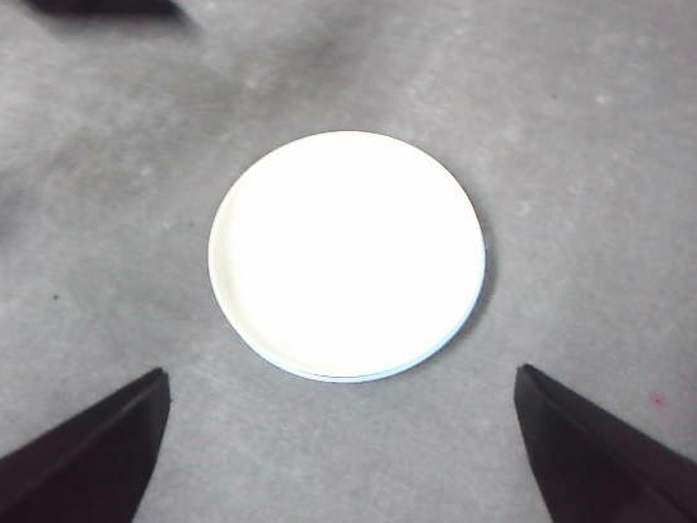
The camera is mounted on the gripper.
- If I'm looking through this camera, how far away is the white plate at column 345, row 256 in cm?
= 45.3
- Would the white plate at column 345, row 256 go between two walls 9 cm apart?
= No.
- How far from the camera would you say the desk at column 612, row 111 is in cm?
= 50.1
